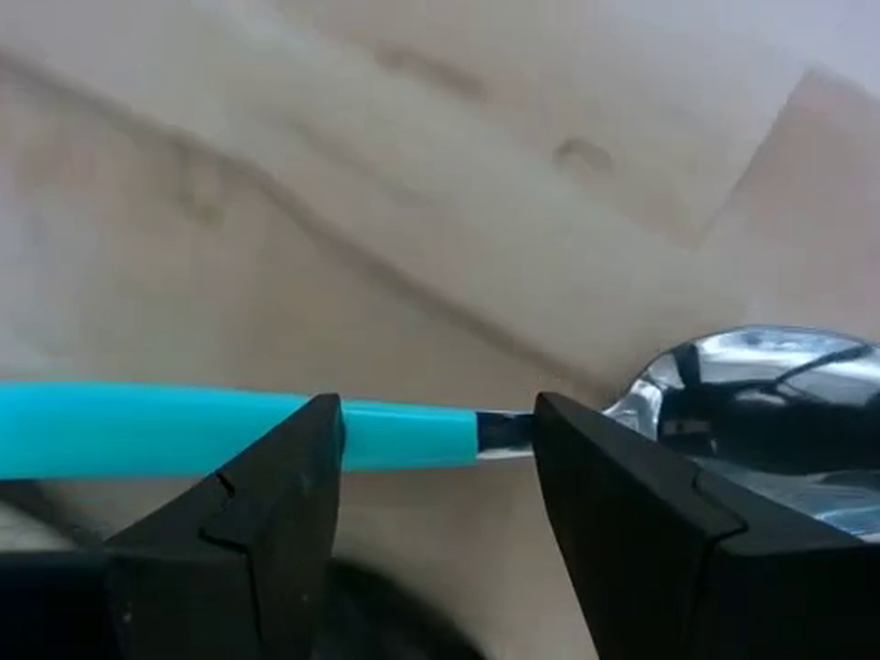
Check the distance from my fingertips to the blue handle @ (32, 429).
approximately 0.077 m
